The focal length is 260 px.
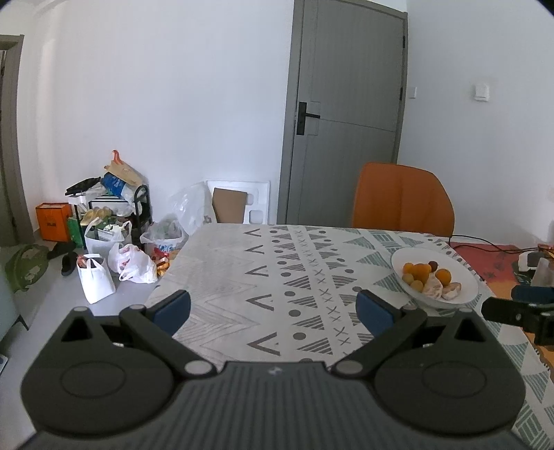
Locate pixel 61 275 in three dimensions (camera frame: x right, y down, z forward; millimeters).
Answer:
(-1646, 336, 1462)

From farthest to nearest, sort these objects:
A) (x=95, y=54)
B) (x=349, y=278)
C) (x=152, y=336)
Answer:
(x=95, y=54) → (x=349, y=278) → (x=152, y=336)

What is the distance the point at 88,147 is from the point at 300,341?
223.2 cm

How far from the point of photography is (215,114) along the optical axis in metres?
1.65

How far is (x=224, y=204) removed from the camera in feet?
6.13

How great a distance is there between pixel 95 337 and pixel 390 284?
1.650ft

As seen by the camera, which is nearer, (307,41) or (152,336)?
(152,336)

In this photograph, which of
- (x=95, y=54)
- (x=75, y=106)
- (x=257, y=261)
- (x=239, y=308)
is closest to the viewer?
(x=239, y=308)

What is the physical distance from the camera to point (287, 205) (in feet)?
6.40

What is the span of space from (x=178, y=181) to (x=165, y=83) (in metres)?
0.76

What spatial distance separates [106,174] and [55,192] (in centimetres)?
84.1

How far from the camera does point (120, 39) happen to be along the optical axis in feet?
4.29

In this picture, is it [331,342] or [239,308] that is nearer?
[331,342]

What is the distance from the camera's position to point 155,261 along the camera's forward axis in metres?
1.61

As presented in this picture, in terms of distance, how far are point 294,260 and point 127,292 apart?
1345 millimetres

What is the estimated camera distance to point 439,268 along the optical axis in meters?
0.50

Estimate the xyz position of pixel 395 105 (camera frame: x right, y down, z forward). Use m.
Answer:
(0.925, -0.969, 1.653)

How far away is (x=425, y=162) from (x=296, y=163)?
911 millimetres

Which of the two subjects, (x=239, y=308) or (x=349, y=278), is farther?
(x=349, y=278)

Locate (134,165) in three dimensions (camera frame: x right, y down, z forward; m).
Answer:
(-1.096, -0.516, 1.753)

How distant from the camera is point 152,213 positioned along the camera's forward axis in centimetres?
192.4

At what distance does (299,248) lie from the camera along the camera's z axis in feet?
1.91

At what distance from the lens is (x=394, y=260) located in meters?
0.49
